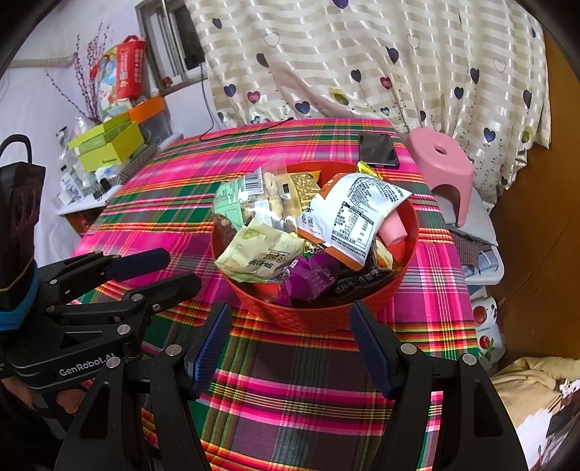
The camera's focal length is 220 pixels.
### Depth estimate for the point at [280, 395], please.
16.0 cm

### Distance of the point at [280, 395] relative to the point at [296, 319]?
7.2 cm

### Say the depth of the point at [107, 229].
38.8 cm

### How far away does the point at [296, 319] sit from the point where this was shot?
16.9 cm

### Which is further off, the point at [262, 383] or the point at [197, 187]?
the point at [197, 187]

